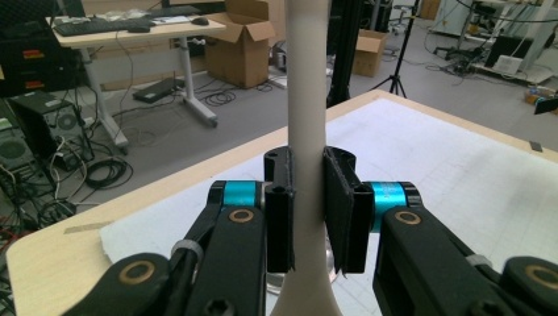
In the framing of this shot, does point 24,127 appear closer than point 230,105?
Yes

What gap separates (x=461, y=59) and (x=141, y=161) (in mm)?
3621

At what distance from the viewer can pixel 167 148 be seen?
169.7 cm

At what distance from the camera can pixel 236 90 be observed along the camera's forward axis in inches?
95.99

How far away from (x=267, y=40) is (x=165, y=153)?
1.330m

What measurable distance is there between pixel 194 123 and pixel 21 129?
3.009 ft

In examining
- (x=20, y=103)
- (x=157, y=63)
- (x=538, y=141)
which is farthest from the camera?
(x=538, y=141)

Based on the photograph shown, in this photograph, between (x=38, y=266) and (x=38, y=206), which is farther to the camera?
(x=38, y=206)

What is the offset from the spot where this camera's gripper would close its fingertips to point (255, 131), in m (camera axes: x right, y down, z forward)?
(-0.165, -0.188, 1.792)

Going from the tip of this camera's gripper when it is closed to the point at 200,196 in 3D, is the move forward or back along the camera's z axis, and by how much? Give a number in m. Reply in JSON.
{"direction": "forward", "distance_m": 0.366}

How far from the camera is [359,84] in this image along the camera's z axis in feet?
8.918

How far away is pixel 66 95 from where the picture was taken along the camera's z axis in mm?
2232

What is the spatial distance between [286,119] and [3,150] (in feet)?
4.951

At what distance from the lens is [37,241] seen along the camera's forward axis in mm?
410

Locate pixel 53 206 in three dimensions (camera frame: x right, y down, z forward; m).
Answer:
(-0.995, 0.211, 1.247)

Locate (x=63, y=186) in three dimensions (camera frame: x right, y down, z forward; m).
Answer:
(-1.058, 0.138, 1.391)

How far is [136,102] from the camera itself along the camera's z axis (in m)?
2.172

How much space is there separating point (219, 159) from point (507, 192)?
549 millimetres

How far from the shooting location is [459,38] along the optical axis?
12.680 ft

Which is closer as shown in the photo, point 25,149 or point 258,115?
point 25,149

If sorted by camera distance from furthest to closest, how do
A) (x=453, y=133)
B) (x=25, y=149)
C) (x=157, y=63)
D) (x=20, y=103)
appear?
1. (x=157, y=63)
2. (x=20, y=103)
3. (x=25, y=149)
4. (x=453, y=133)

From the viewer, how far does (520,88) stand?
9.392ft

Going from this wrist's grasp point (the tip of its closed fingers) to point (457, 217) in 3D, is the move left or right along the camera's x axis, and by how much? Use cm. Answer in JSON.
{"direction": "right", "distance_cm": 28.3}

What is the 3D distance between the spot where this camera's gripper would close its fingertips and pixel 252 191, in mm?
37

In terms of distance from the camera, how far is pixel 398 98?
89.0cm

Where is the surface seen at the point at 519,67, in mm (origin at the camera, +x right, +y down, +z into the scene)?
(2513, -946, 2970)

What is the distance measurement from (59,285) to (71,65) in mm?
2457
